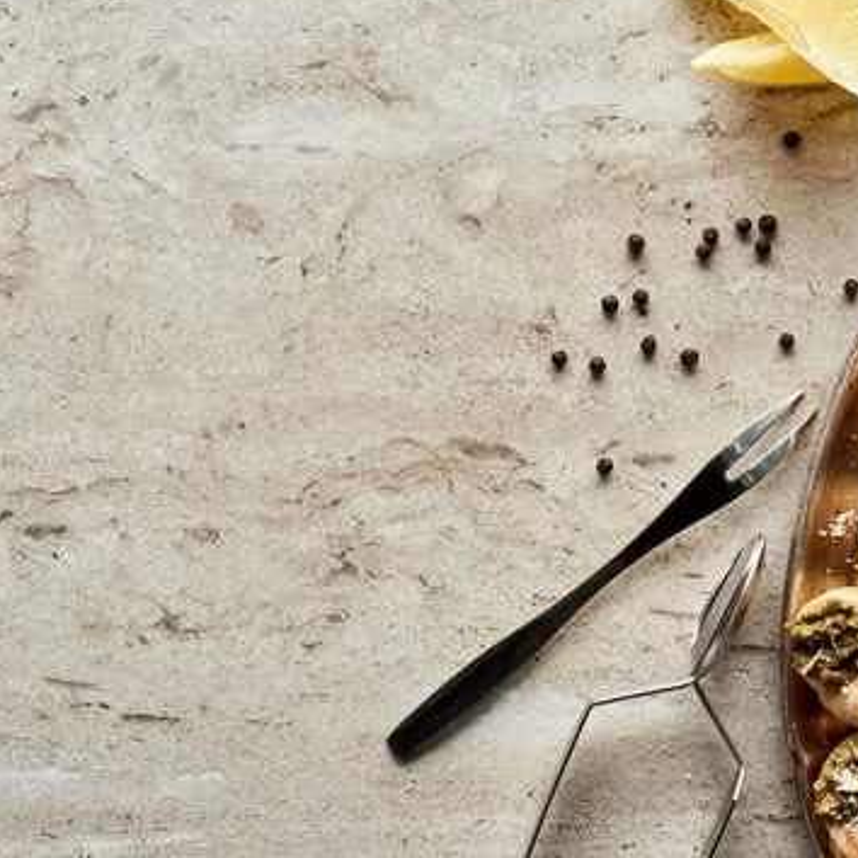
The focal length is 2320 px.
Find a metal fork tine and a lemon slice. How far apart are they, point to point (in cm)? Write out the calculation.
Metal fork tine: pixel (771, 456), depth ≈ 59.5 cm
Lemon slice: pixel (803, 73), depth ≈ 59.4 cm
Gap across the image ≈ 9.9 cm
Depth gap = 59.5 − 59.4 = 0.1 cm
Straight-line distance = √(gap across the image² + depth gap²) = √(9.9² + 0.1²) = 9.9 cm
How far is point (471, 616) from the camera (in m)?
0.607
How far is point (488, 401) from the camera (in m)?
0.609
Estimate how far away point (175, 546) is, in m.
0.611
